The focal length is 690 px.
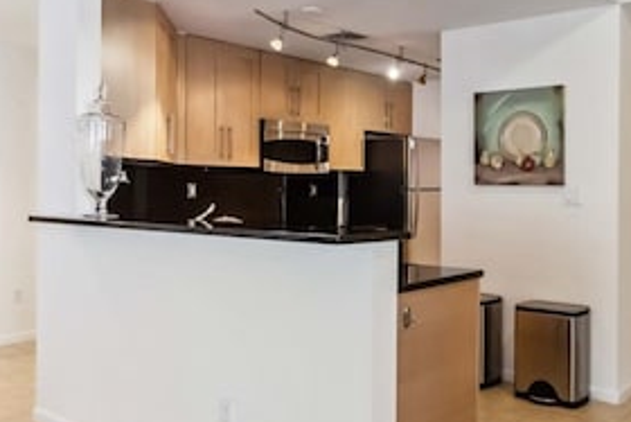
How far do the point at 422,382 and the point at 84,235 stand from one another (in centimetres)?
177

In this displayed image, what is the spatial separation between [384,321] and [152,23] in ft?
8.20

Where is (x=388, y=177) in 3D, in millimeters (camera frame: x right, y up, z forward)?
(661, 298, 6048)

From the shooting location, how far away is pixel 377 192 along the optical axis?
6111 mm

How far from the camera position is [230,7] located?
409 cm

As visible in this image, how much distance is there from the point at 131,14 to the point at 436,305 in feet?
7.75

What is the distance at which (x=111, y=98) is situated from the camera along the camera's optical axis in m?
3.60

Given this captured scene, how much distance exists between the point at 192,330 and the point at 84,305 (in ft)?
2.73

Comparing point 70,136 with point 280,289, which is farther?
point 70,136

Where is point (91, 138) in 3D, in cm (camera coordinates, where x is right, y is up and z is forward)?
(-106, 34, 334)

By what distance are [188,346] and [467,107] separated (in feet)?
8.43

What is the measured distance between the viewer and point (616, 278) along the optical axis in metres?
3.81

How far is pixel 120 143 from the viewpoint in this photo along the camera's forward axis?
3.58 metres

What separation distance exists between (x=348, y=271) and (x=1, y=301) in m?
4.20

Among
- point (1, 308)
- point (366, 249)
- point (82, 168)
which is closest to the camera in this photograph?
point (366, 249)

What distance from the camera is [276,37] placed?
480cm

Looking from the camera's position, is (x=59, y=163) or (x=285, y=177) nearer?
(x=59, y=163)

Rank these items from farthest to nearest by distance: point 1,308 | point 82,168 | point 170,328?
point 1,308 > point 82,168 > point 170,328

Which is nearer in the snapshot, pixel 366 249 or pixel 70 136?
pixel 366 249

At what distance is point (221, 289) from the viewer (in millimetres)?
2644

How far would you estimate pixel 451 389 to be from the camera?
2626 mm

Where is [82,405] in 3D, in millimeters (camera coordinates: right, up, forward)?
(-1109, -929, 3346)

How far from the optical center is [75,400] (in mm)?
3390
